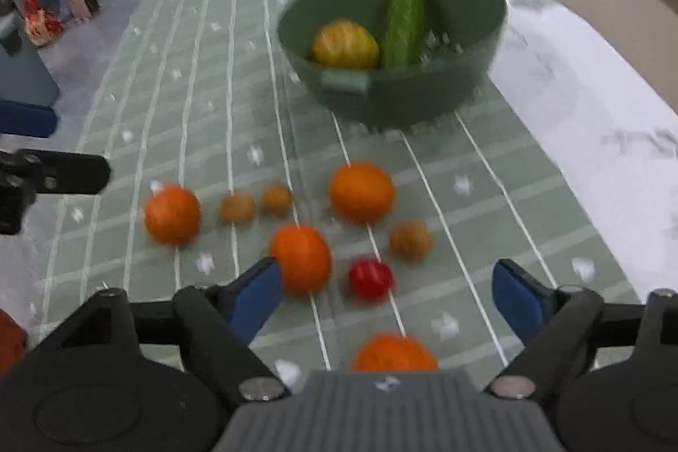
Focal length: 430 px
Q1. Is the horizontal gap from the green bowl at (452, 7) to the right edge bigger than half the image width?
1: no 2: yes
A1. 1

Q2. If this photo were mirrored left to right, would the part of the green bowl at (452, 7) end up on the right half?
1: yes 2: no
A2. 2

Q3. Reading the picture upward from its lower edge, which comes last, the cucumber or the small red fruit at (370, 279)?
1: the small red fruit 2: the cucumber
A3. 2

